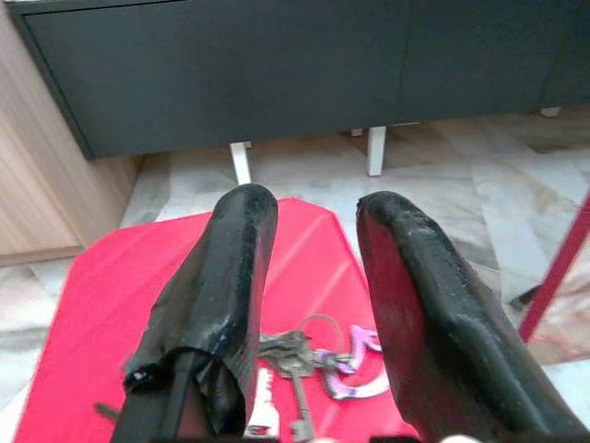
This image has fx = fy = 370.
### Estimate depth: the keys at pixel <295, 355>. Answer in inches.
Roughly 9.4 inches

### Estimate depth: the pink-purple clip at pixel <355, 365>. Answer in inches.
Roughly 9.1 inches

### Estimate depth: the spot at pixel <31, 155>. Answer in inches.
Roughly 27.9 inches

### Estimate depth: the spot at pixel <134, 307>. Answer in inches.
Roughly 11.8 inches

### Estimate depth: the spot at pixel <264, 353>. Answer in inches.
Roughly 9.6 inches

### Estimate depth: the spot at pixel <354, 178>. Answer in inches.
Roughly 44.1 inches

